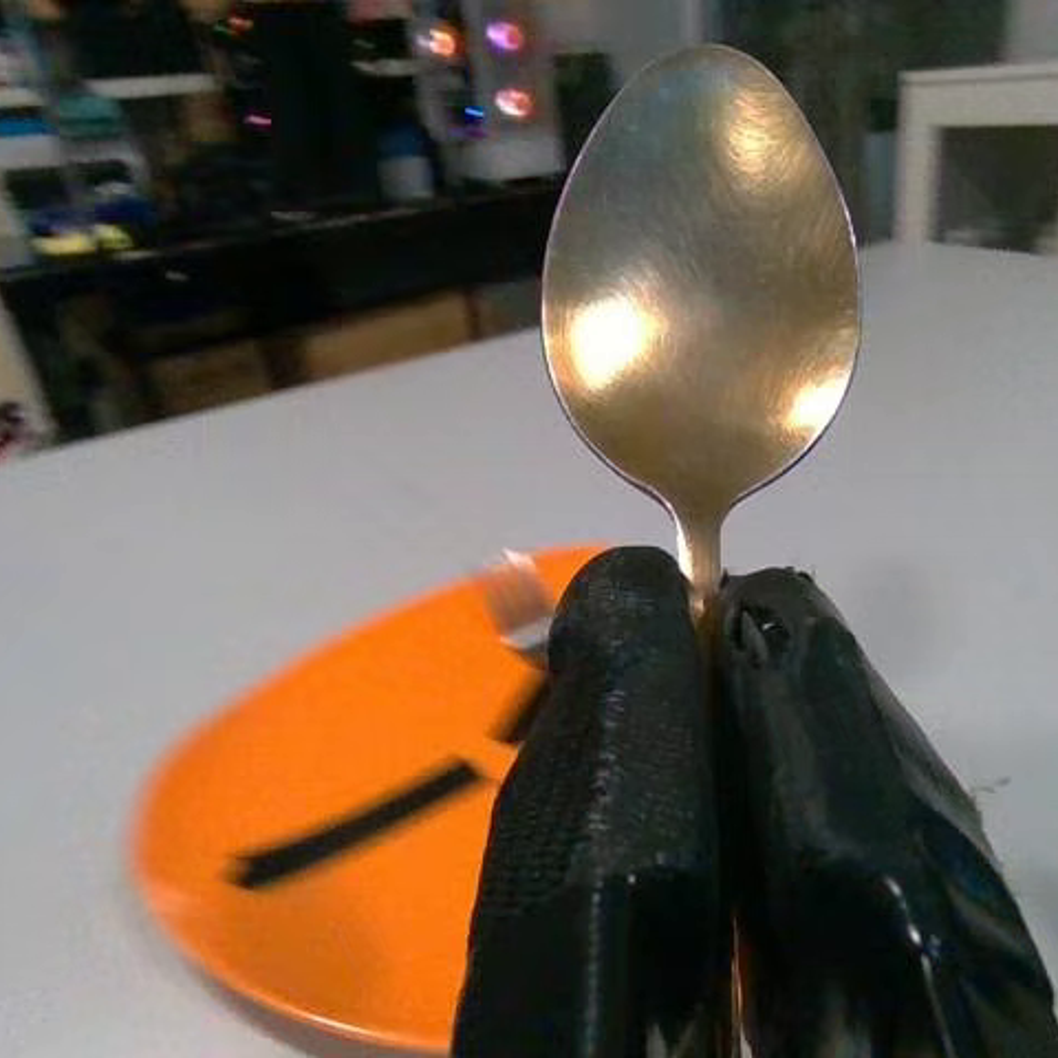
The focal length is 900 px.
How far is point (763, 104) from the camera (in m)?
0.115
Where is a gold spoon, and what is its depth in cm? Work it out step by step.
Pixel: (699, 314)
Edge pixels: (565, 411), (849, 226)
Size in the image = √((849 − 565)² + (411 − 226)²) = 339 px
Real size ≈ 4.4 cm
Depth = focal length × real size / size in the image = 900 × 4.4 / 339 = 11.7 cm
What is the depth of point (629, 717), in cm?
6.7
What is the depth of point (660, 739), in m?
0.066
